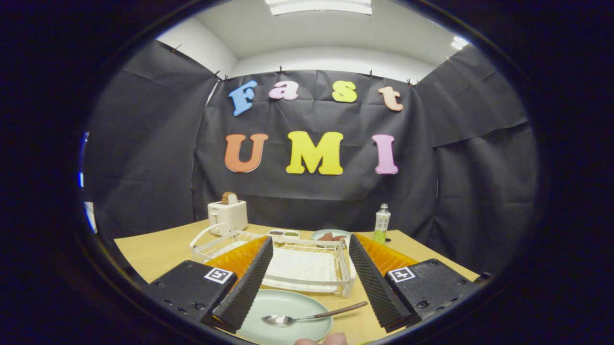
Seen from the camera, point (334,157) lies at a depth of 0.909 meters.
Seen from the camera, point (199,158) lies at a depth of 0.858 meters.
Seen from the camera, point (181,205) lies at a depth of 0.735 meters.
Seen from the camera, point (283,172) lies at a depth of 0.904 meters.
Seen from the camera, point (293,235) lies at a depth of 0.659 meters.
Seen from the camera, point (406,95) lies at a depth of 0.894 meters.
